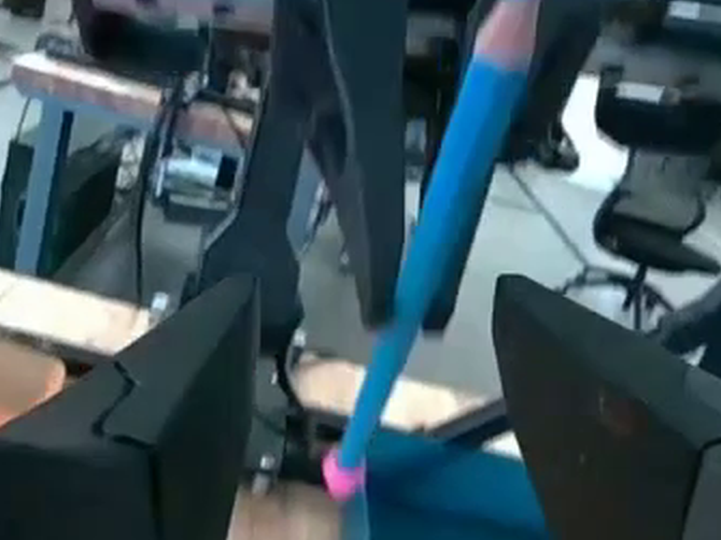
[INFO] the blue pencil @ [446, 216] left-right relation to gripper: right
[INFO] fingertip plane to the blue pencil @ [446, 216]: 0.7 inches
